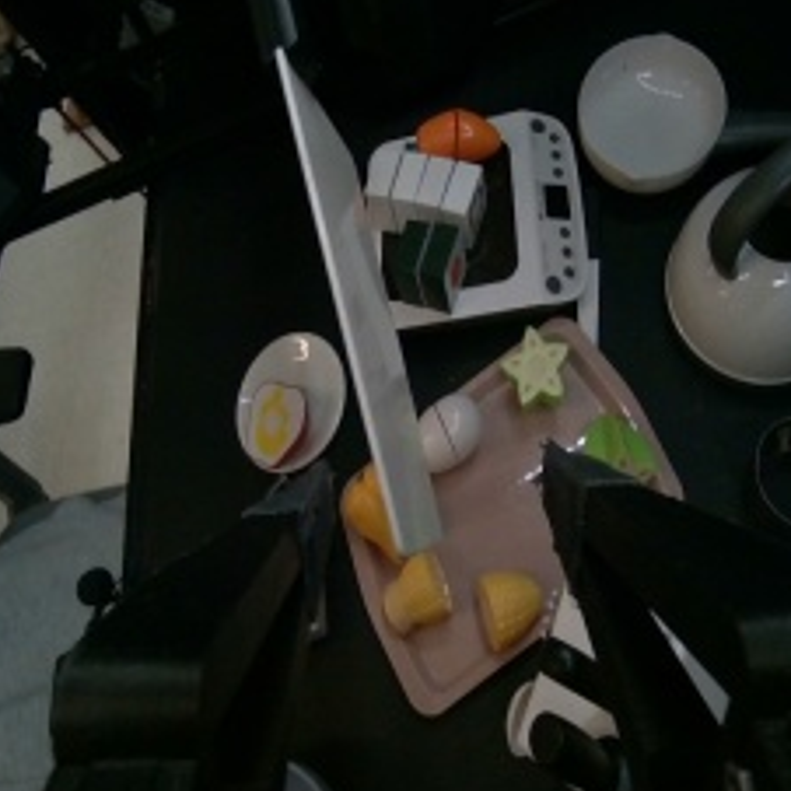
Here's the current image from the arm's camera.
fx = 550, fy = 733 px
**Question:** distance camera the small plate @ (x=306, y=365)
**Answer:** 48 cm

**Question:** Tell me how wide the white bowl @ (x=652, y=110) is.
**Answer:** 11 cm

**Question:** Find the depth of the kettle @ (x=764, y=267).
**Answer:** 35 cm

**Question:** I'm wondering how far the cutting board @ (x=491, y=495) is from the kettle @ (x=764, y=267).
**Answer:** 21 cm

